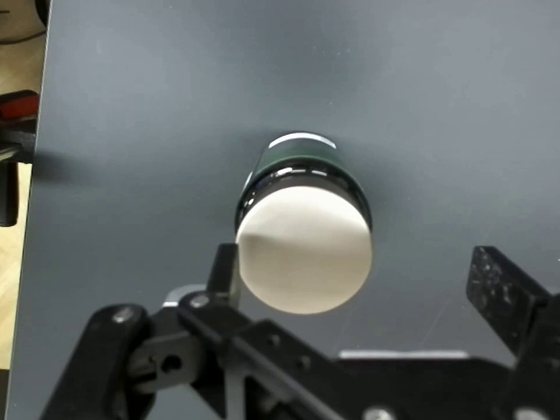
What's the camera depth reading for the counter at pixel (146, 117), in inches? 10.6
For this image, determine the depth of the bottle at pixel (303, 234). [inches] 6.3
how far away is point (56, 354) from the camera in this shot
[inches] 13.1
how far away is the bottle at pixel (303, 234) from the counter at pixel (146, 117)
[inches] 6.3
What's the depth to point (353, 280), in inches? 6.5
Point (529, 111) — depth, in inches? 10.2
